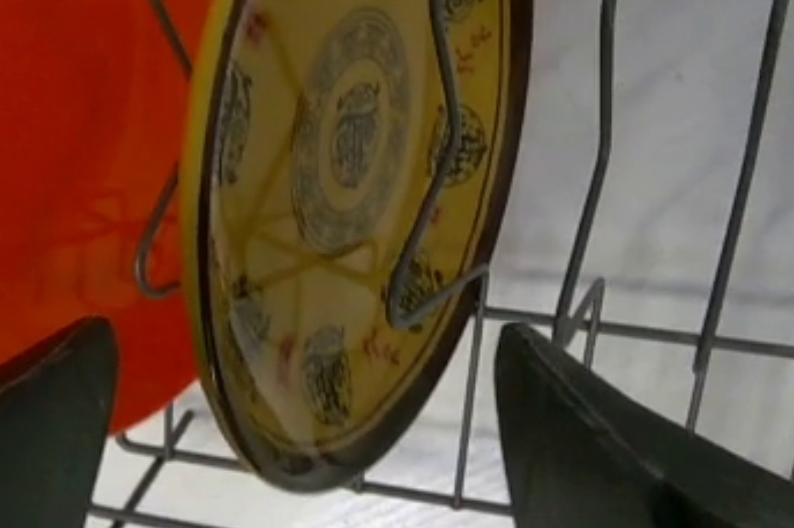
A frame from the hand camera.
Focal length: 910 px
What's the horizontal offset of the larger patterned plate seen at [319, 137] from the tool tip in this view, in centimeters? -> 0.2 to the right
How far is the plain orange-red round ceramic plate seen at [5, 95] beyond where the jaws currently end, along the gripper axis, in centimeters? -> 4.7
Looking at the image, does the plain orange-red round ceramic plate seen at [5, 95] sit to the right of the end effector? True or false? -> false
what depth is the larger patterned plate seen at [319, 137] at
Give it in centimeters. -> 18.3
